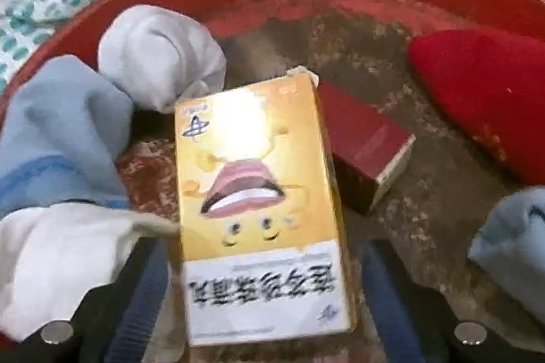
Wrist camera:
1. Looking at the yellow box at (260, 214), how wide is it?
5.1 cm
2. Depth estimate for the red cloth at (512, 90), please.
16.4 cm
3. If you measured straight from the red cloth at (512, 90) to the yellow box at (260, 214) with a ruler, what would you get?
11.7 cm
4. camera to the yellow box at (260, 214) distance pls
13.4 cm
